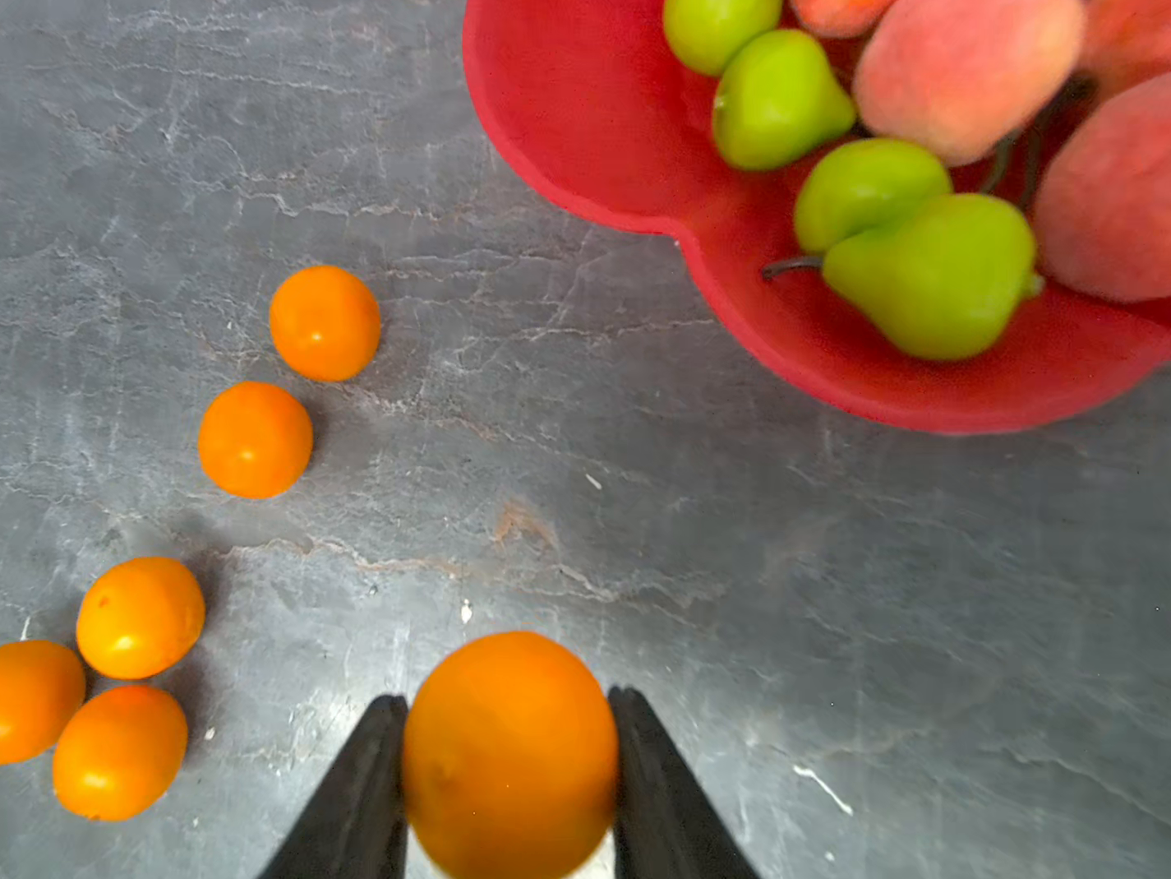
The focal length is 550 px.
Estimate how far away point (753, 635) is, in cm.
14.9
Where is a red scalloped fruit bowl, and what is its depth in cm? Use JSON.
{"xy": [590, 104], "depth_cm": 14.8}
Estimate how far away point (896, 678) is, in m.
0.141
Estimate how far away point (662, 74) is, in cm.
16.8
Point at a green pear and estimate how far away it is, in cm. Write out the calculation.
Pixel: (781, 104)
Edge pixels: (744, 47), (801, 156)
Apparent size = √((801 − 744)² + (156 − 47)²) = 123 px
True size ≈ 3.0 cm
Depth = focal length × true size ÷ apparent size = 550 × 3.0 ÷ 123 = 13.4 cm
